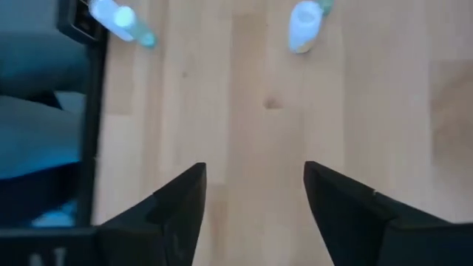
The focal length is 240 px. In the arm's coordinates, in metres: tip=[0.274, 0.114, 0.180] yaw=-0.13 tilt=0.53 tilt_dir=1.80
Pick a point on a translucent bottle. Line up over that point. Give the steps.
Translucent bottle: at (127, 21)
Spot straight below the gripper: (277, 167)
Gap right in the picture: about -0.170 m
Gap up in the picture: about 0.171 m
Picture right, in the arm's axes = (cos(yaw), sin(yaw)) = (cos(-0.13), sin(-0.13)) = (0.992, -0.130)
Picture up, in the arm's axes = (-sin(yaw), cos(yaw)) = (0.130, 0.992)
Move = gap right * picture right + gap up * picture up = -0.170 * (0.992, -0.130) + 0.171 * (0.130, 0.992) = (-0.146, 0.192) m
Target = tip + move = (0.274, 0.114) + (-0.146, 0.192) = (0.128, 0.306) m
Distance to move = sqrt((-0.146)^2 + 0.192^2) = 0.241 m
Lined up already (within 0.02 m)? 0.241 >= 0.02, so no
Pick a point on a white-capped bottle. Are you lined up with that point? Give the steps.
White-capped bottle: at (307, 11)
Spot straight below the gripper: (277, 167)
Gap right in the picture: about 0.037 m
Gap up in the picture: about 0.160 m
Picture right, in the arm's axes = (cos(yaw), sin(yaw)) = (cos(-0.13), sin(-0.13)) = (0.992, -0.130)
Picture up, in the arm's axes = (-sin(yaw), cos(yaw)) = (0.130, 0.992)
Move = gap right * picture right + gap up * picture up = 0.037 * (0.992, -0.130) + 0.160 * (0.130, 0.992) = (0.058, 0.154) m
Target = tip + move = (0.274, 0.114) + (0.058, 0.154) = (0.332, 0.268) m
Distance to move = sqrt(0.058^2 + 0.154^2) = 0.165 m
Lined up (within 0.02 m)? 0.165 >= 0.02, so no
